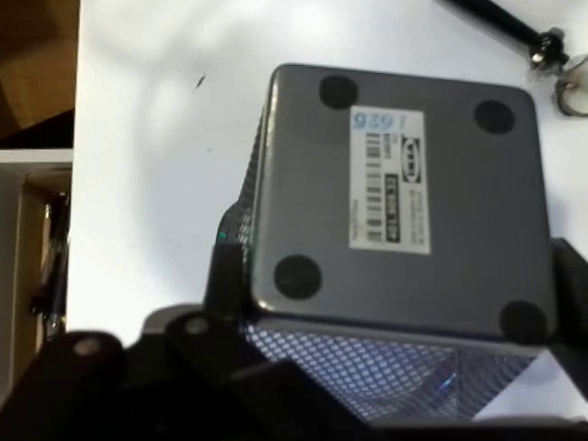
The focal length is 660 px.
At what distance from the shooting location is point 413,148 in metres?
0.16

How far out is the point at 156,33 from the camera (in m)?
0.34

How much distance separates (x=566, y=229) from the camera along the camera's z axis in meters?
0.32

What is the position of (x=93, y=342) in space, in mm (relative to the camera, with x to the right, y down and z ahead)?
(-34, 21, 111)

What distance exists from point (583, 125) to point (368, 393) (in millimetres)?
208

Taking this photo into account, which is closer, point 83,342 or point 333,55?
point 83,342

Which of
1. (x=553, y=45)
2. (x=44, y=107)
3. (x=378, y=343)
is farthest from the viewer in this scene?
(x=44, y=107)

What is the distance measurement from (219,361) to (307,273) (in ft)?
0.14

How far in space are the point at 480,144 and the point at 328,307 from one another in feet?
0.19

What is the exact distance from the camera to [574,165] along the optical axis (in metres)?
0.32

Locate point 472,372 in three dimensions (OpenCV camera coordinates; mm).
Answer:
(42, 36, 158)

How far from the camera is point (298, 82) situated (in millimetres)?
169

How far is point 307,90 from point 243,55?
0.17m

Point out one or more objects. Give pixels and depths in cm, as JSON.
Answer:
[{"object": "small bin", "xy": [476, 202], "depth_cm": 15.8}]

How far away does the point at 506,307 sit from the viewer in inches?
5.77

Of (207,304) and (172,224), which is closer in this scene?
(207,304)

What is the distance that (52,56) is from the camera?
3.681ft

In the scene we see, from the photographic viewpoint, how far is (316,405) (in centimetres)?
9.2
